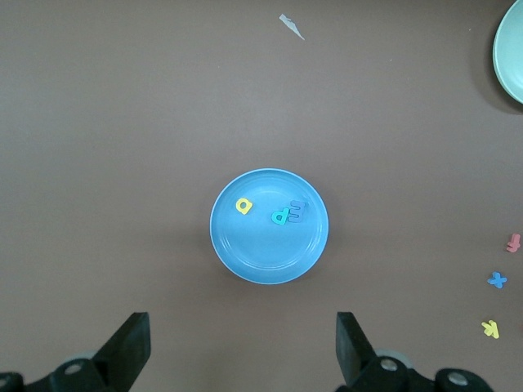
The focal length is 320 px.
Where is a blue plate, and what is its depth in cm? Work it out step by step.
Position in the image: (270, 244)
Endpoints: (210, 226), (328, 226)
Size in the image = 328 - 210 = 118 px
True size ≈ 19.7 cm
Depth = focal length × true size / size in the image = 320 × 19.7 / 118 = 53.4 cm
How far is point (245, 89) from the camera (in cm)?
52.9
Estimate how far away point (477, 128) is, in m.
0.54
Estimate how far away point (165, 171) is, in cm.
54.3
